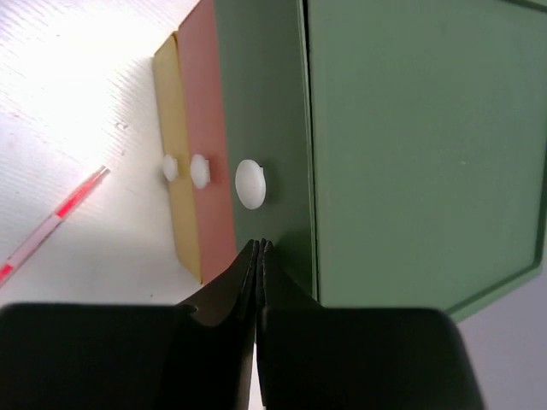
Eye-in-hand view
Distance from camera: which is greater, the surface at (114, 296) or the surface at (233, 106)?
A) the surface at (233, 106) B) the surface at (114, 296)
B)
Which one's further back, the surface at (137, 66) or the surface at (442, 32)?
A) the surface at (442, 32) B) the surface at (137, 66)
B)
Depth estimate for the surface at (379, 280), please.
A) 233 millimetres B) 149 millimetres
B)
i need the depth for the surface at (358, 230)
A) 136 millimetres B) 195 millimetres
A)
distance from camera to the surface at (173, 185)?
A) 285 millimetres B) 138 millimetres C) 67 millimetres
A)
